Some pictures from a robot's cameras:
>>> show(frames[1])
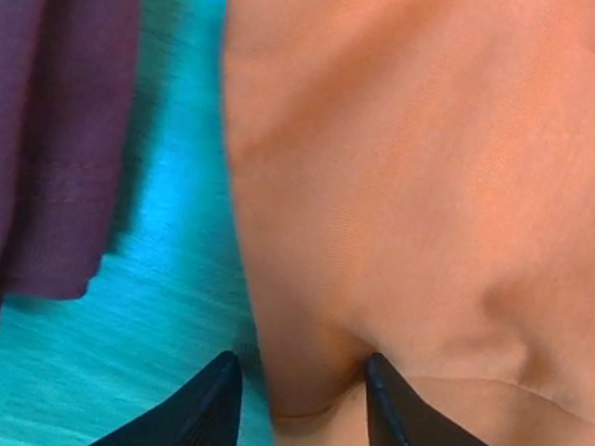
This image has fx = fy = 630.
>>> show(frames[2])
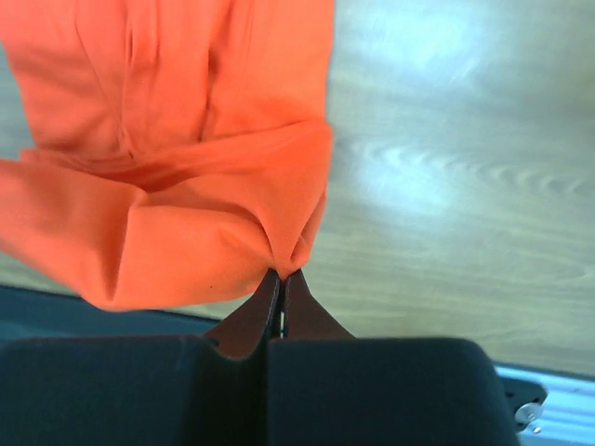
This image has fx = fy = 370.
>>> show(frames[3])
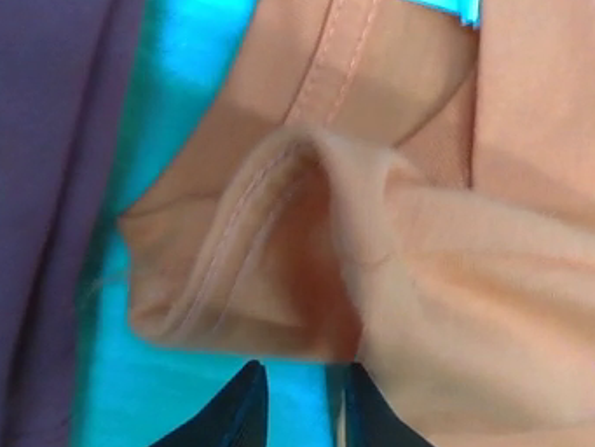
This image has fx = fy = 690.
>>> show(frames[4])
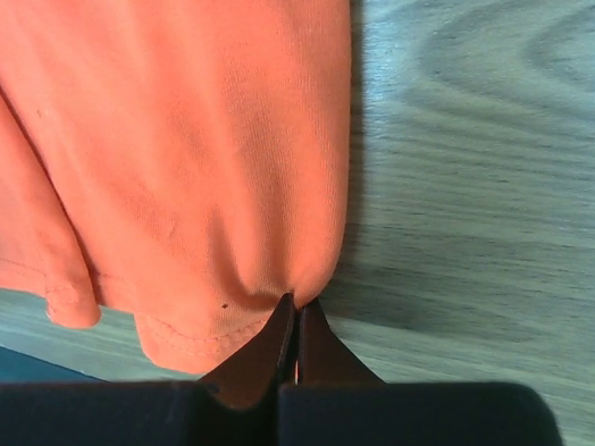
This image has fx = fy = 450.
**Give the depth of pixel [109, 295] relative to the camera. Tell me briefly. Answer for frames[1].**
Close to 0.146 meters.

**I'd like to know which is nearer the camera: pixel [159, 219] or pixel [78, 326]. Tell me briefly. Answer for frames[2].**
Looks like pixel [159, 219].

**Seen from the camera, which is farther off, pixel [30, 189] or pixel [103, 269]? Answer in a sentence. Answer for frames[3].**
Pixel [103, 269], it's more distant.

